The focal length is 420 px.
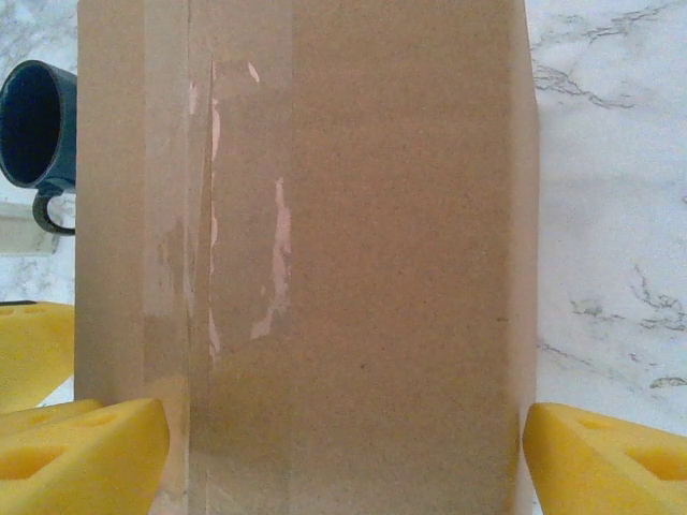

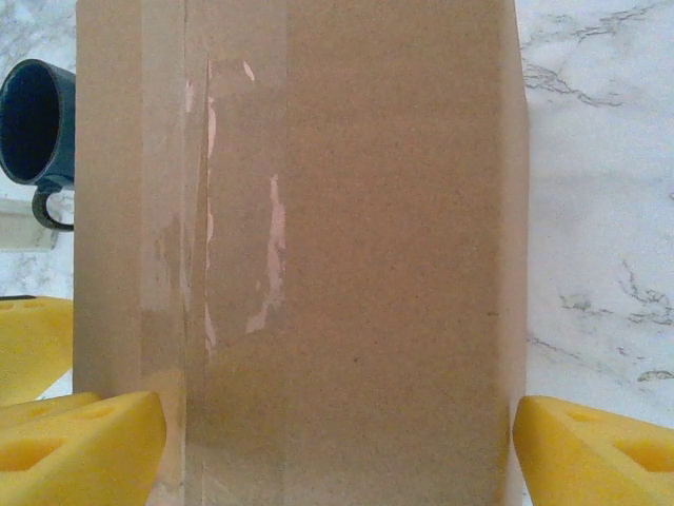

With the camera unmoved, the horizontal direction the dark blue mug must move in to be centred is right.
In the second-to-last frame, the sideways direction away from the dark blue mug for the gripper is right.
